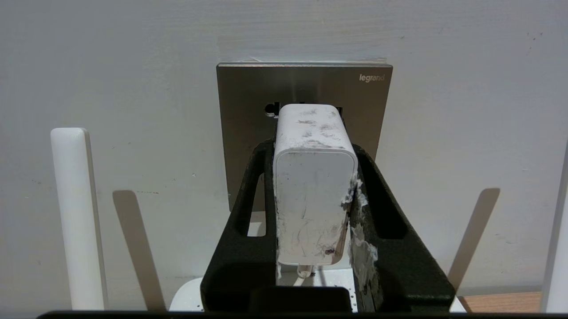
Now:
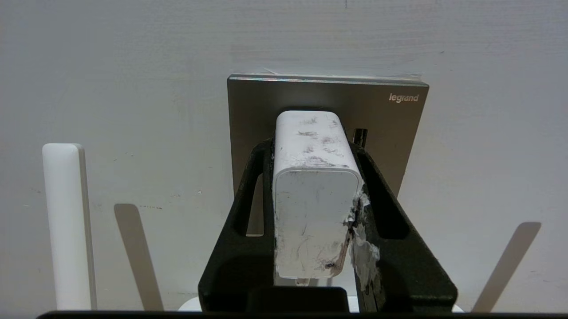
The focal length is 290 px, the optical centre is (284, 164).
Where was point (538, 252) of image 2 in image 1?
[500, 216]
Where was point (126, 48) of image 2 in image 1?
[122, 42]
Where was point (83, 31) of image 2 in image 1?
[82, 27]
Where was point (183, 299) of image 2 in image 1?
[181, 282]
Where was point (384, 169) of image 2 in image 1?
[359, 143]
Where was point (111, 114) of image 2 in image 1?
[109, 104]
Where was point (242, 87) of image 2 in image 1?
[230, 74]
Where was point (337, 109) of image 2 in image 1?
[316, 90]
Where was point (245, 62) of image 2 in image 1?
[232, 51]
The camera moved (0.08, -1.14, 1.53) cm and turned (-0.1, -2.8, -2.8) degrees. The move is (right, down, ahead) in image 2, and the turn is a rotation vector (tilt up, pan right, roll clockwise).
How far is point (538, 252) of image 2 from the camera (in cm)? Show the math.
In image 1: (500, 216)
Lens distortion: small
With the camera's turn undone = (500, 216) rotated by (0.1, 2.8, 2.8) degrees = (520, 229)
Parallax in y = 229 − 252 = -23 px
Pixels from centre = 229 − 164 = 65 px
Depth = (focal length × move down − pixels from centre × move ahead) / parallax = (290 × (-1.14) − 65 × 1.53) / (-23) = (-330.6 − 99.45) / (-23) = -430.05 / (-23) = 18.7 cm
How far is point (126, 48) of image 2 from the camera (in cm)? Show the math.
In image 1: (122, 42)
Lens distortion: small
With the camera's turn undone = (122, 42) rotated by (0.1, 2.8, 2.8) degrees = (146, 37)
Parallax in x = 146 − 126 = 20 px
Pixels from centre = 146 − 284 = -138 px
Depth = (focal length × move right − pixels from centre × move ahead) / parallax = (290 × 0.08 − (-138) × 1.53) / 20 = (23.2 − (-211.14)) / 20 = 234.34 / 20 = 11.7 cm
